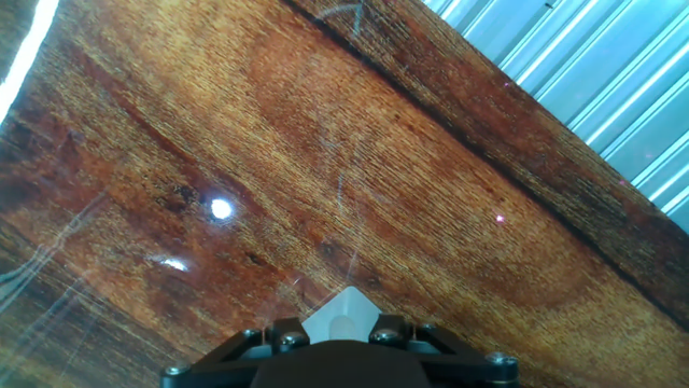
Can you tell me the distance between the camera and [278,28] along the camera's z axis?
1.249 feet

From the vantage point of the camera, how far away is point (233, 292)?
48.4 centimetres

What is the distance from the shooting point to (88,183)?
0.445 meters

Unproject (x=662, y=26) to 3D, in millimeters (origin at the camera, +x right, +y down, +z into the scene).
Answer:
(236, -122, 366)

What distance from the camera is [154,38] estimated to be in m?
0.389

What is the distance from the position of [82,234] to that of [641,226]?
51.2cm

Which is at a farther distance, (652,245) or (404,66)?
(652,245)

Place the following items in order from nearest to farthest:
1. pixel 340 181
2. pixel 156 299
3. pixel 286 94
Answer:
pixel 286 94 < pixel 340 181 < pixel 156 299

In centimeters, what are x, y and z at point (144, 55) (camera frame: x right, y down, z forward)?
(-16.4, -10.8, 39.5)

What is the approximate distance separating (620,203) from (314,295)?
11.37 inches

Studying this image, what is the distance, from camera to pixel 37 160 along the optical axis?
17.27 inches

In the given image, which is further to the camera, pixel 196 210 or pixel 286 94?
pixel 196 210

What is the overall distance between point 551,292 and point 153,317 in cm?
39.6

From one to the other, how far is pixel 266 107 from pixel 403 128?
116mm

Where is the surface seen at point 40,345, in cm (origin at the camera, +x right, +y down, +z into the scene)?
(-33.3, 16.9, 52.8)

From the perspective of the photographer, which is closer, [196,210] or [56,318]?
[196,210]

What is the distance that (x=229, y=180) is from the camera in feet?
1.427

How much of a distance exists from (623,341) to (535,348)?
84 mm

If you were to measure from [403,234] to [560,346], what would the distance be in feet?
0.660

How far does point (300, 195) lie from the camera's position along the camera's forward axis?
436 millimetres

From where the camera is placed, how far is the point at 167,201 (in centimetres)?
44.8

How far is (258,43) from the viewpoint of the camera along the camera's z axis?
38.6 centimetres

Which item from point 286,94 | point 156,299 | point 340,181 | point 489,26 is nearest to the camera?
point 489,26
